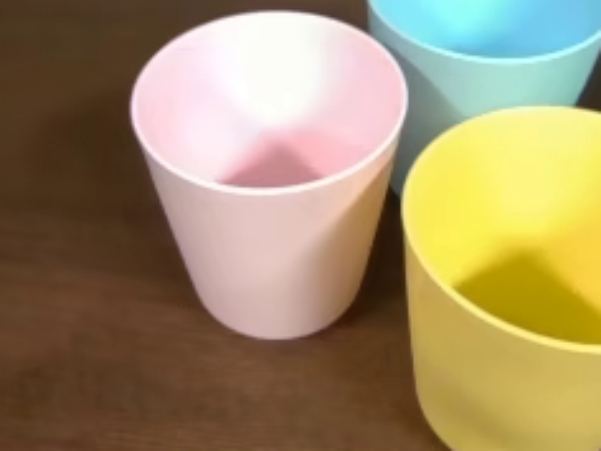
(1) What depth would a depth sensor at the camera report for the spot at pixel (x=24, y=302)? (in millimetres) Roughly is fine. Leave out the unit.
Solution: 284
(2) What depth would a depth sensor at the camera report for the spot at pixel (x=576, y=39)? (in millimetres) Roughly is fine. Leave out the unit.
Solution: 270
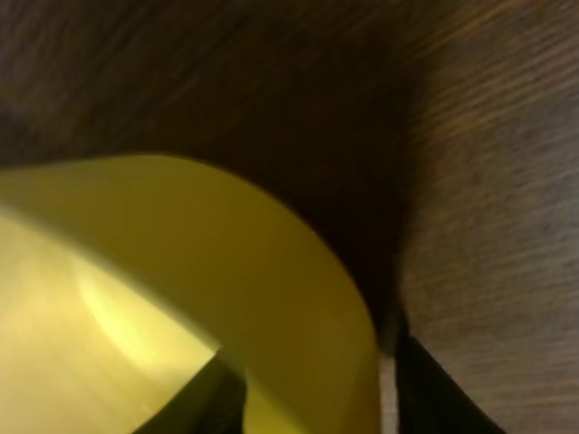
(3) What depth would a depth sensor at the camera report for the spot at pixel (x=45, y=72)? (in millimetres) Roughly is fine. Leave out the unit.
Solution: 102
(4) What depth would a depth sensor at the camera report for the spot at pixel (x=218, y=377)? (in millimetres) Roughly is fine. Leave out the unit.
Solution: 72
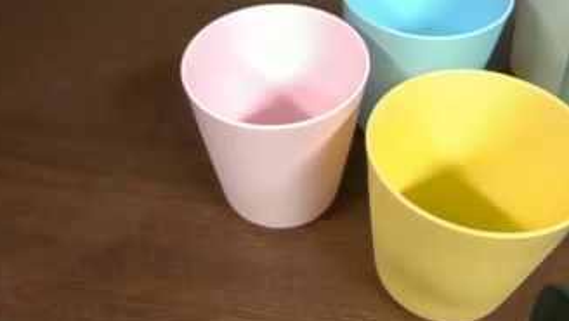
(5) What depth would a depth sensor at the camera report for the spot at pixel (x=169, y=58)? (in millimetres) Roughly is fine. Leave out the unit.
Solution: 362
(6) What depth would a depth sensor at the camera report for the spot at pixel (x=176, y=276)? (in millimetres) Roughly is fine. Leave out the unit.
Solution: 258
